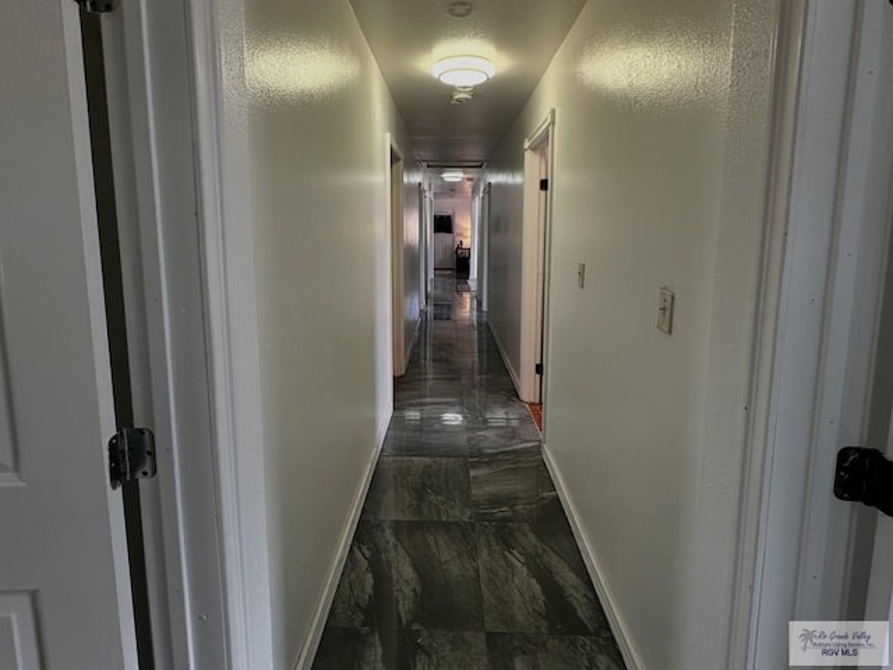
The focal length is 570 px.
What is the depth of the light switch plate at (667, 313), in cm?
142.6
